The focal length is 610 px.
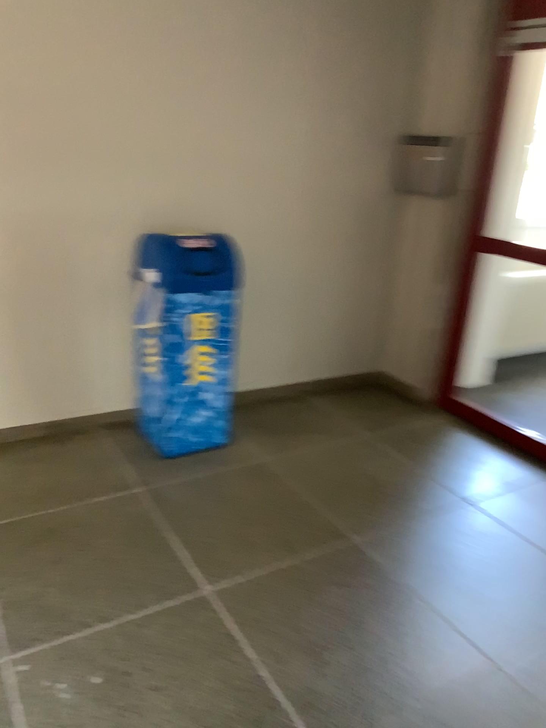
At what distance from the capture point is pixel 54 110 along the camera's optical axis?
2.71m

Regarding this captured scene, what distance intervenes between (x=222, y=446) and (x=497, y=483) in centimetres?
140

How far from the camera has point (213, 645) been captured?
194 centimetres

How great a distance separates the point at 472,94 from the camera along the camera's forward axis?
11.0 feet

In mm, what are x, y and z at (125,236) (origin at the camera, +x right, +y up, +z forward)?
(-726, 593, 3014)

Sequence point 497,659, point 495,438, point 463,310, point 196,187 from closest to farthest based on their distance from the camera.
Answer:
point 497,659 < point 196,187 < point 495,438 < point 463,310

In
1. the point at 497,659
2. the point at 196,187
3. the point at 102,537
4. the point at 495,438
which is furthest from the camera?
the point at 495,438

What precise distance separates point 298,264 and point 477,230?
113 cm

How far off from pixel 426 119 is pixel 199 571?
9.22 ft

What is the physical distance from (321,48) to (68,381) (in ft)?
7.52

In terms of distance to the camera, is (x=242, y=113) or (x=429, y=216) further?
(x=429, y=216)

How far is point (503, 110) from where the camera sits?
134 inches

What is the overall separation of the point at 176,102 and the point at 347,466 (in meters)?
1.99

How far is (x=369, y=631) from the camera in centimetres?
204

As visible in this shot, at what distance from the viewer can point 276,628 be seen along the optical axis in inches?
79.5

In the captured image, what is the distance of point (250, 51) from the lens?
319 cm

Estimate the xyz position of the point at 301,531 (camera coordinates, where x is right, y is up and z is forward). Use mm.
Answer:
(123, -734, 2545)

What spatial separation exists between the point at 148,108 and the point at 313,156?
970 millimetres

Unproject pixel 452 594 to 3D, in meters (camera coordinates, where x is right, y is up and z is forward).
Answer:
(0.66, -0.88, 2.24)

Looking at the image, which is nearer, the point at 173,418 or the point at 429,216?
the point at 173,418

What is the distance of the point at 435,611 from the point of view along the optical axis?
2150 mm

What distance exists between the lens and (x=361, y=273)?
12.5ft

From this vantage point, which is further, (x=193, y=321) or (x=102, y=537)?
(x=193, y=321)
